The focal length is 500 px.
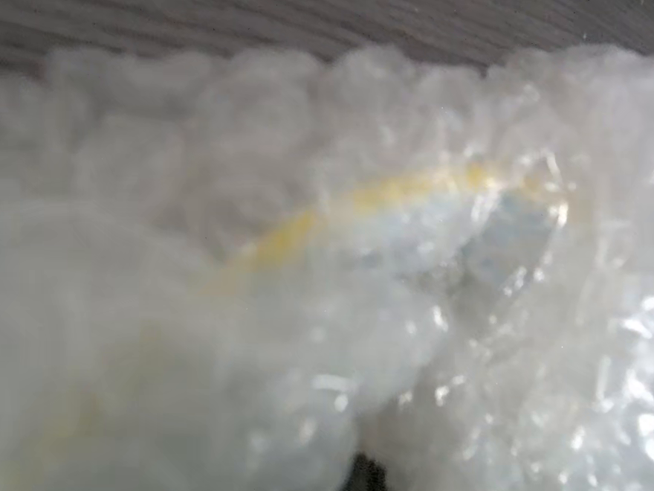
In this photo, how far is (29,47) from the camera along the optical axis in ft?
0.233

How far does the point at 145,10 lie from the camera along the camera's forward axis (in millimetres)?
78

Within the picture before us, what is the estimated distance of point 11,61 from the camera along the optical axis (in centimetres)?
7.0

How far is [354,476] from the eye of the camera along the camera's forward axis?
90 millimetres

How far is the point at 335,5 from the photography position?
9.6 centimetres
